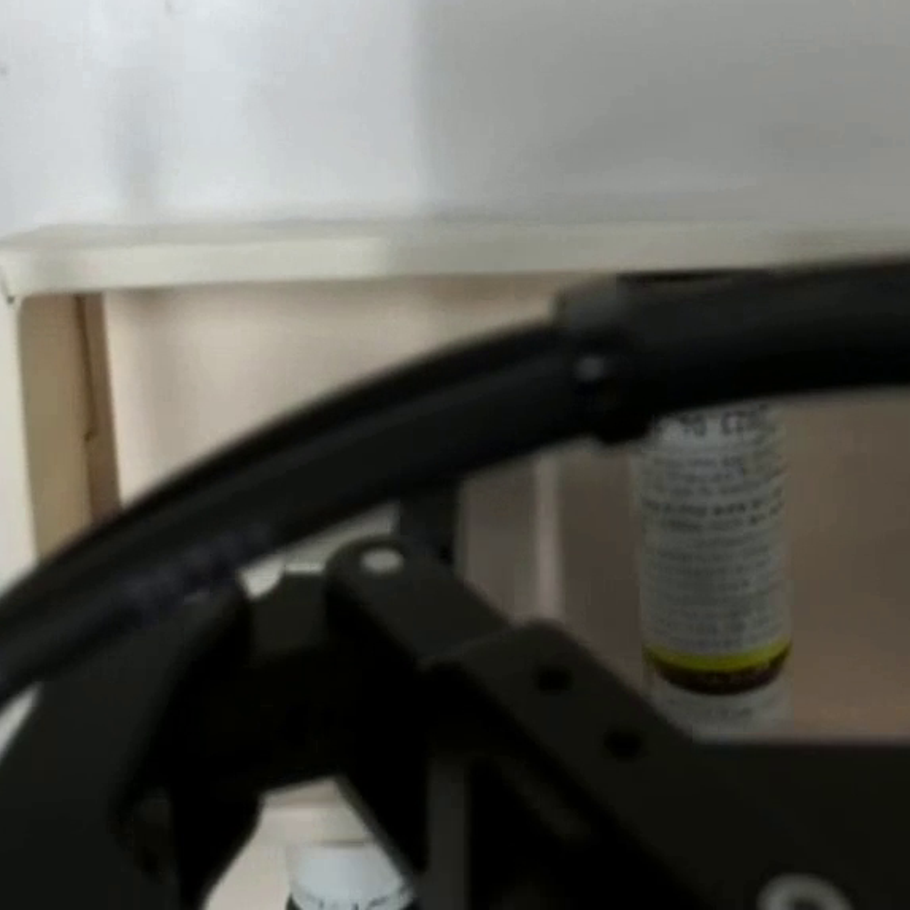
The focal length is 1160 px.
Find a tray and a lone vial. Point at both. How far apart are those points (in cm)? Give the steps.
Tray: at (388, 254), depth ≈ 16.5 cm
Lone vial: at (715, 529), depth ≈ 17.3 cm
Gap in the image plane ≈ 6.2 cm
Depth gap = 17.3 − 16.5 = 0.8 cm
Total distance = √(gap in the image plane² + depth gap²) = √(6.2² + 0.8²) = 6.3 cm
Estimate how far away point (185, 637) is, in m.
0.105
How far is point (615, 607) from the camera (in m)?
0.192
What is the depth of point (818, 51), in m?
0.179
